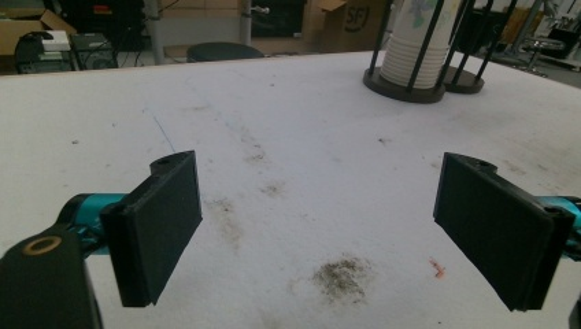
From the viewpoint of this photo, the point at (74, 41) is 53.0 inches away.
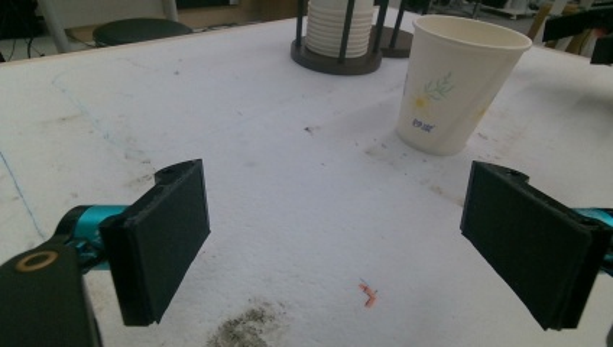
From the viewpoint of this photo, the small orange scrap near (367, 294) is 5.4 inches away.
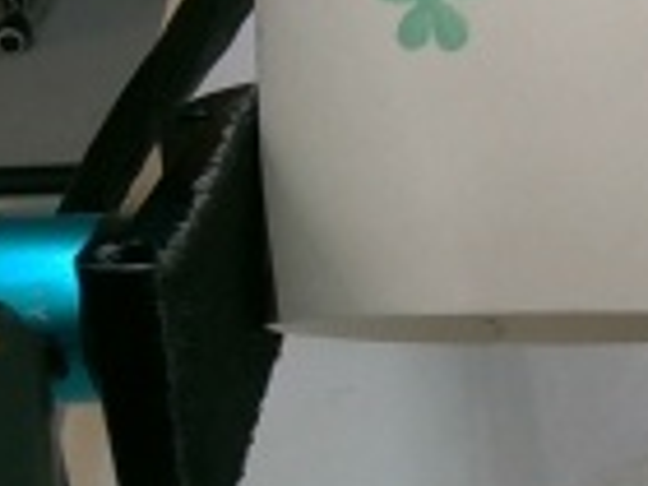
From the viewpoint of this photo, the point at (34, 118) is 68.2 inches away.
